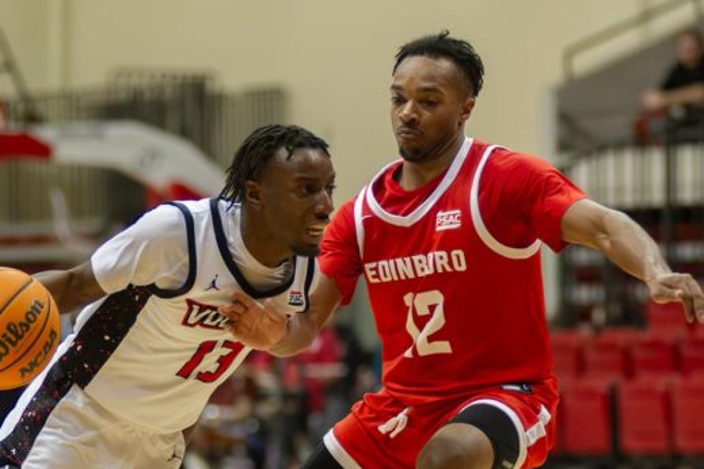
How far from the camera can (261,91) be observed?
80.6ft

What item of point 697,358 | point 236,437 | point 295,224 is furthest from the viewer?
point 236,437

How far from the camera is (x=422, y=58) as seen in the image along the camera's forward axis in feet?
19.1

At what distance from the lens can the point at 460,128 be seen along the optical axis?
594cm

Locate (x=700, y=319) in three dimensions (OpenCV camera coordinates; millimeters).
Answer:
(776, 189, 4988)

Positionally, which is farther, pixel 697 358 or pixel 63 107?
pixel 63 107

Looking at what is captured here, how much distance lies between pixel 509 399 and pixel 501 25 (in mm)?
17788

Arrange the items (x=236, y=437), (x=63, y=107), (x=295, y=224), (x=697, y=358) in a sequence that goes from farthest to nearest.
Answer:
(x=63, y=107) → (x=236, y=437) → (x=697, y=358) → (x=295, y=224)

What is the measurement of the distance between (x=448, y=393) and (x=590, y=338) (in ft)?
36.8

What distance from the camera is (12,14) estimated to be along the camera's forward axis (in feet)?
87.4

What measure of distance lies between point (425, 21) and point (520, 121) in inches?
65.3

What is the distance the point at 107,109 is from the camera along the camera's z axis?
25.2 meters

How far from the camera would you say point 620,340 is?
16645 millimetres

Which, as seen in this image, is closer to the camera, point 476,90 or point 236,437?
point 476,90

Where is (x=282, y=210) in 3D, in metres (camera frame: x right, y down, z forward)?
(-0.17, -0.06, 5.62)

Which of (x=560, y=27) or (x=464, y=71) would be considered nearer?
(x=464, y=71)

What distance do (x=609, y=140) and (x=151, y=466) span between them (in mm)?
15979

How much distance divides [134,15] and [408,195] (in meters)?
20.7

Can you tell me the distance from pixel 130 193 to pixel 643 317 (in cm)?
796

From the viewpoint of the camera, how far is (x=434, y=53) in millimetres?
5834

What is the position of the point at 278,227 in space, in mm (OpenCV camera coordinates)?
(-185, -19, 5640)

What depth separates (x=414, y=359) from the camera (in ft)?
19.2

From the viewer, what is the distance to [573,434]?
16269 mm
